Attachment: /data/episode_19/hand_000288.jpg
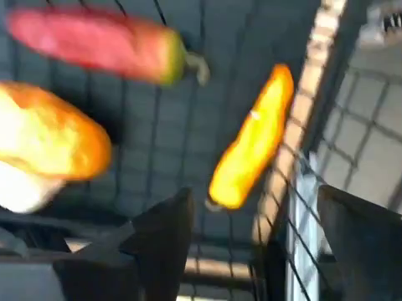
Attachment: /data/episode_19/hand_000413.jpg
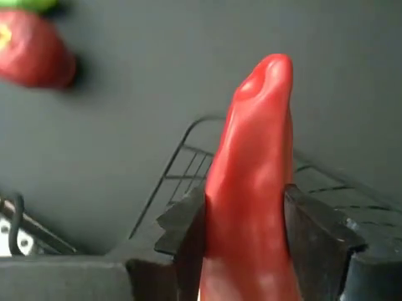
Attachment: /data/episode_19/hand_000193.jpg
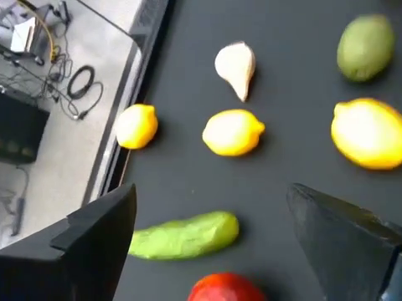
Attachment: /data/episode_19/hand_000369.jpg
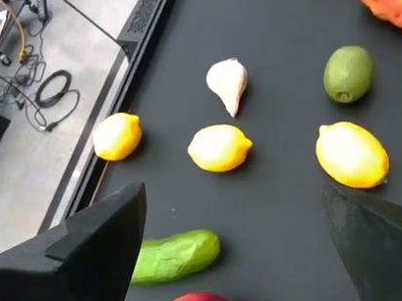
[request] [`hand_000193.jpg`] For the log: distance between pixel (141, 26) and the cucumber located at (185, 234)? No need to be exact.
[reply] 88 centimetres
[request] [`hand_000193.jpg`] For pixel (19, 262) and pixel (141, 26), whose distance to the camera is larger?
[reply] pixel (141, 26)
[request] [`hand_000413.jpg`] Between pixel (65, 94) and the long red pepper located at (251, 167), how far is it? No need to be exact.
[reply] 32 centimetres
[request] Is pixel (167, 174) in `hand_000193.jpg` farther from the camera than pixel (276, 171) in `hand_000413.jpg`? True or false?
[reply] true
